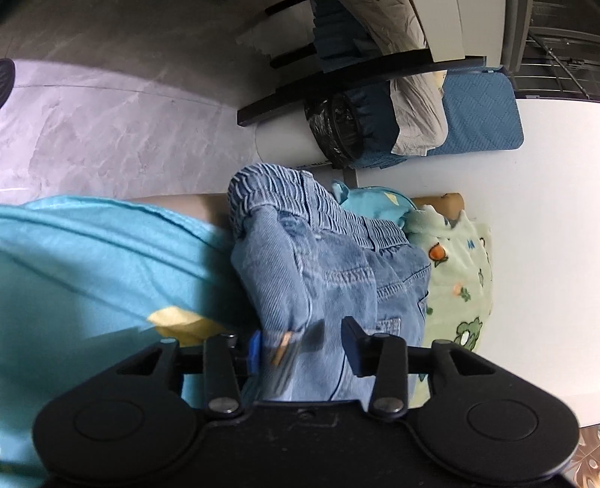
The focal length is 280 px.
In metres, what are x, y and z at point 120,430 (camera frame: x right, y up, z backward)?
(-0.041, -0.038, -0.042)

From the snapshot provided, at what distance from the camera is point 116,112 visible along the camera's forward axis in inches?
16.18

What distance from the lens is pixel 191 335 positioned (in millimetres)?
164

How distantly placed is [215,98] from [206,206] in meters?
0.601

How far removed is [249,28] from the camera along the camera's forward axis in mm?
733

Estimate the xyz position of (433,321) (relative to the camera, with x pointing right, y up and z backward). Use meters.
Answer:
(0.307, -0.154, -0.620)

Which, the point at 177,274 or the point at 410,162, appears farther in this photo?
the point at 410,162

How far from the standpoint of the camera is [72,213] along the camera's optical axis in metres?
0.122

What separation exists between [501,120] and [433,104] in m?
0.467

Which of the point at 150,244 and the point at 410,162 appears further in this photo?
the point at 410,162

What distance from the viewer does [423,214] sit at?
0.606 meters

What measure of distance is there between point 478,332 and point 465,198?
588 mm

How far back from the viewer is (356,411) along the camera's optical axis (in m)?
0.059

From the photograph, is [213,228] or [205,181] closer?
[213,228]

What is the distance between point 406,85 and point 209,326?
2.524 ft

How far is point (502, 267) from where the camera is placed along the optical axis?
0.996 m

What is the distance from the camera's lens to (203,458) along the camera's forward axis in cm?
4.2

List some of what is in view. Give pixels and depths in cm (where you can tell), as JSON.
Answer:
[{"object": "blue quilted cushion", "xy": [483, 112], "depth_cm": 83.2}, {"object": "white table", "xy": [543, 233], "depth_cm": 86.9}, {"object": "turquoise printed garment", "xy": [93, 255], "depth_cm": 12.1}, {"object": "denim shorts", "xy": [322, 270]}]
